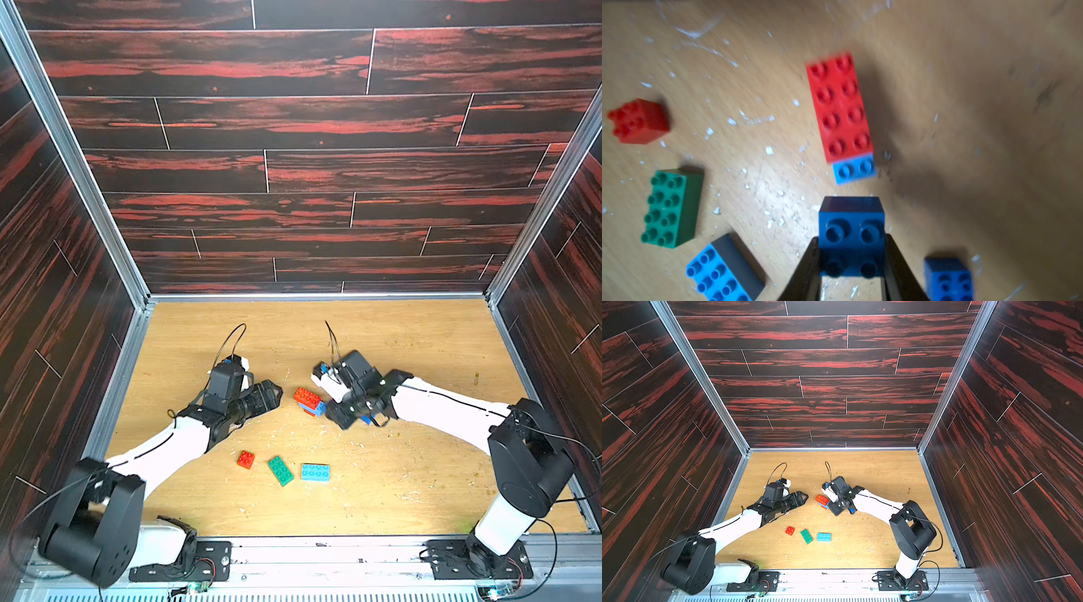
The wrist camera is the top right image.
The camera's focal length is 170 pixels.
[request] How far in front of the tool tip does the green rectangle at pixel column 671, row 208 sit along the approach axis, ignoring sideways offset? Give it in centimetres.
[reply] 5.5 cm forward.
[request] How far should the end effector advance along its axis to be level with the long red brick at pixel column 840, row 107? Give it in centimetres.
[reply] Estimated 4.6 cm.
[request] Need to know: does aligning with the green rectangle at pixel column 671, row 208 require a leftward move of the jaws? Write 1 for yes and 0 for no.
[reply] 1
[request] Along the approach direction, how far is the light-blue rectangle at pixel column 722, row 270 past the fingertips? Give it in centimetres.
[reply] 2.6 cm.
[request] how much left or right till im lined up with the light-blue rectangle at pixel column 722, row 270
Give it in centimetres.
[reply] Maybe 11.0 cm to the left.
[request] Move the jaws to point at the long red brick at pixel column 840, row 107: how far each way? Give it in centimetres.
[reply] Approximately 0.3 cm to the left and 6.2 cm up.
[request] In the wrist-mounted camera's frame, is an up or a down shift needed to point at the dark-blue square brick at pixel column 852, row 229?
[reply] Direction: up.
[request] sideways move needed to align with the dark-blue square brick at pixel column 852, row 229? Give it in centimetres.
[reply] For the dark-blue square brick at pixel column 852, row 229: 0.3 cm to the right.
